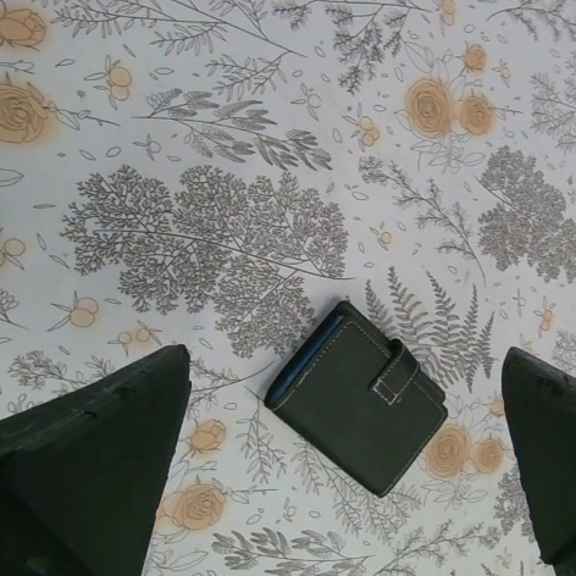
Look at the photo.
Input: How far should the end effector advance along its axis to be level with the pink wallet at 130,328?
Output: Can't see any pink wallet.
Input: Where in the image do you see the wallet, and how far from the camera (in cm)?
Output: 359,397, 31.2 centimetres
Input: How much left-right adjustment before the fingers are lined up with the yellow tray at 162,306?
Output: Not visible.
